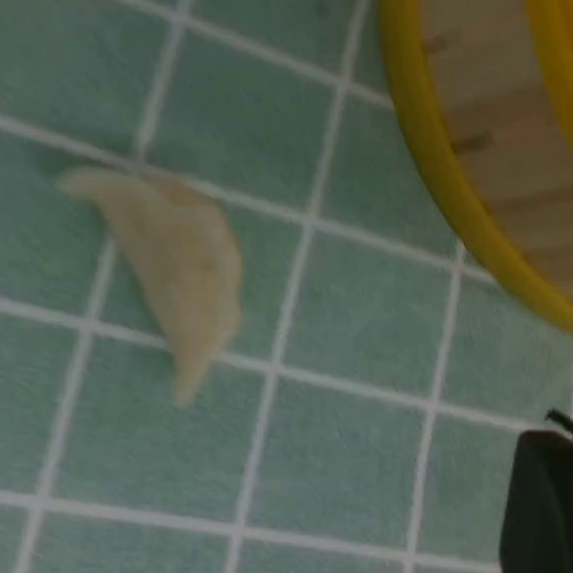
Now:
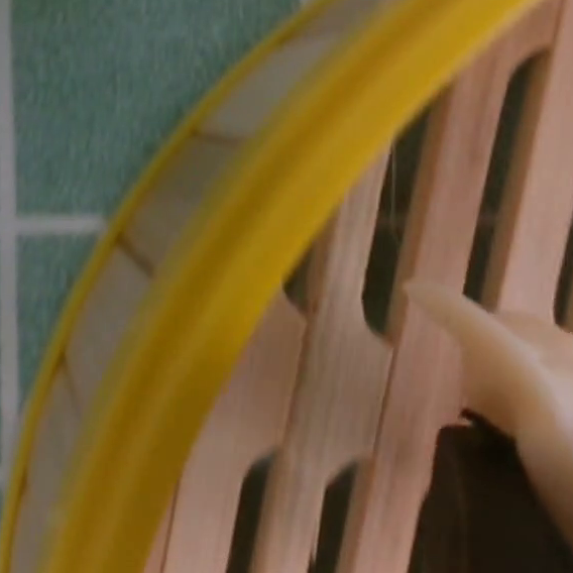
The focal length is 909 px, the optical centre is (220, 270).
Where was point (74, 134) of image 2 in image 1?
out of view
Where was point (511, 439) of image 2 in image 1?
on the gripper
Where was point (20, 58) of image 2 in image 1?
out of view
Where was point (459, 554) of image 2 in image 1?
on the gripper
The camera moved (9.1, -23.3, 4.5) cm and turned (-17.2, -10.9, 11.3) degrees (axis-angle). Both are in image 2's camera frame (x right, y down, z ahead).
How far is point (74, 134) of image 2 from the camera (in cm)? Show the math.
In image 1: out of view, so can't triangulate
Depth ≈ 14.7 cm
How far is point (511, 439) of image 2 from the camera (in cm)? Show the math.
In image 1: it moves with the camera, so can't triangulate
Depth ≈ 11.5 cm
